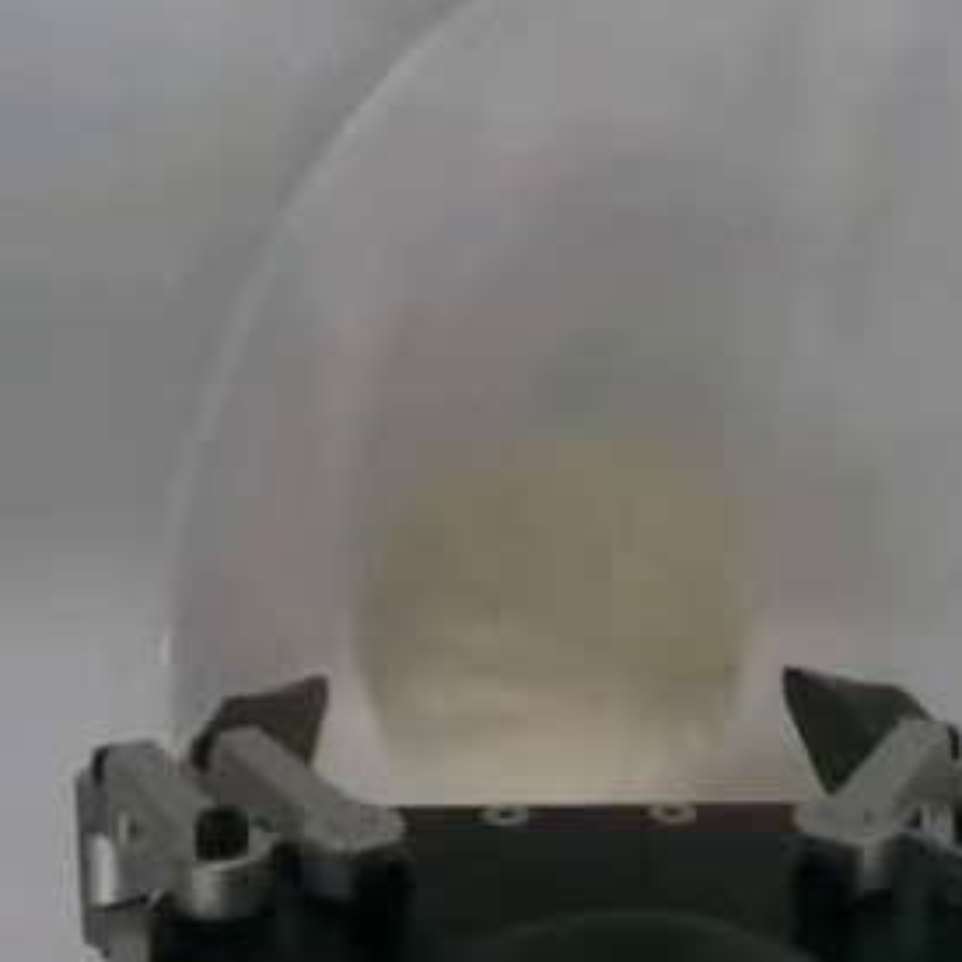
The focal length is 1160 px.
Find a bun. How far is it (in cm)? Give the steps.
Position in the image: (557, 582)
Endpoints: (358, 620), (743, 620)
Apparent size = 743 - 358 = 385 px
True size: about 8.5 cm
Depth = focal length * true size / apparent size = 1160 * 8.5 / 385 = 25.6 cm
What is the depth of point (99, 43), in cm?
22.9
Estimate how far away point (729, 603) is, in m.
0.26
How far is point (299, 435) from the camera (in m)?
0.23
